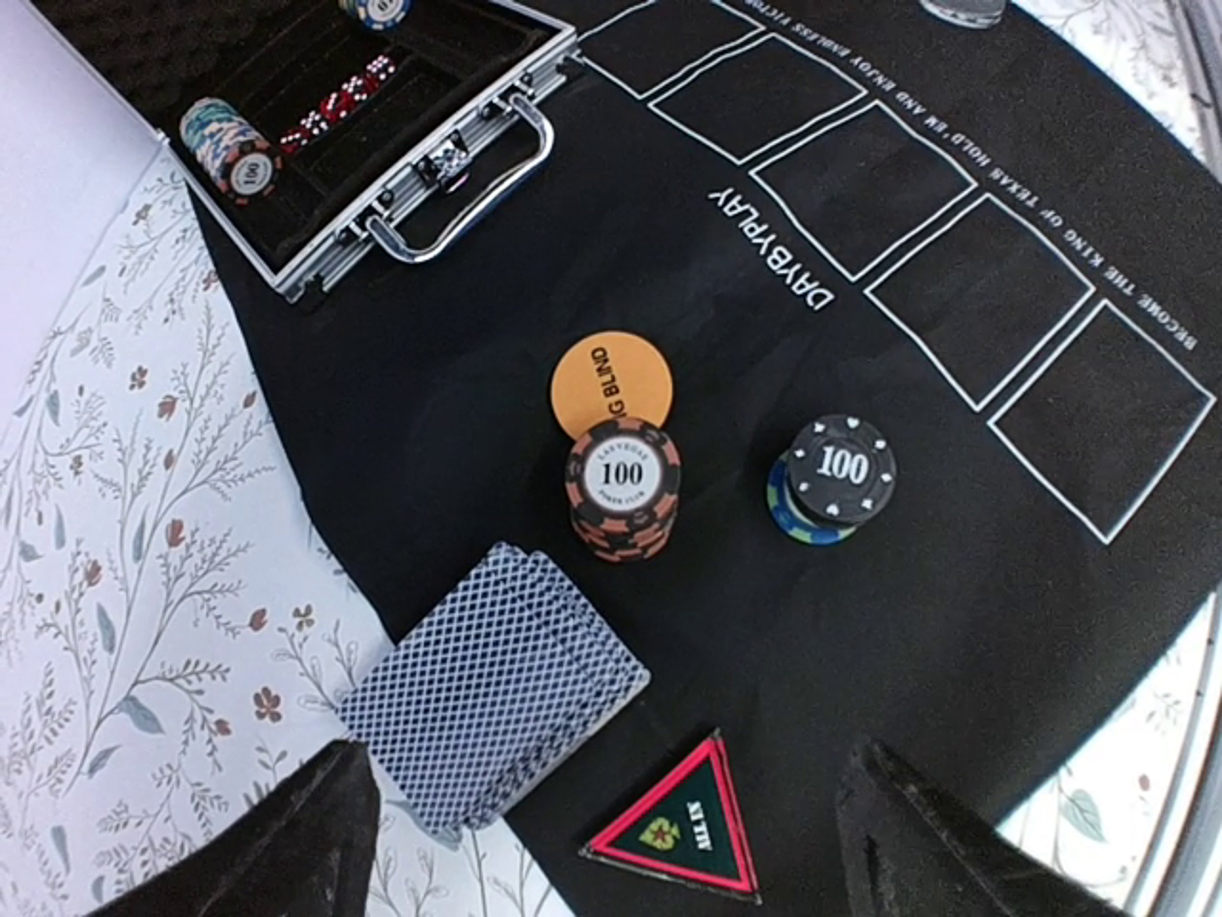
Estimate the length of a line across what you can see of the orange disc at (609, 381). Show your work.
Physical size ≈ 4.8 cm
Edges: (550, 391), (668, 372)
Size in pixels = √((668 − 550)² + (391 − 372)²) = 120 px
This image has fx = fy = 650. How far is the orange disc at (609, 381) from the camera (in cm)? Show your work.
Distance = focal length × physical size / size in pixels = 650 × 4.8 / 120 = 26.0 cm
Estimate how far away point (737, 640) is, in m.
0.23
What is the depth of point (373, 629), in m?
0.25
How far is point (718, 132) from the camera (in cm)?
29.3
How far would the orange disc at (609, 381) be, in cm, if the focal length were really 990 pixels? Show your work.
Distance = focal length × physical size / size in pixels = 990 × 4.8 / 120 = 39.6 cm
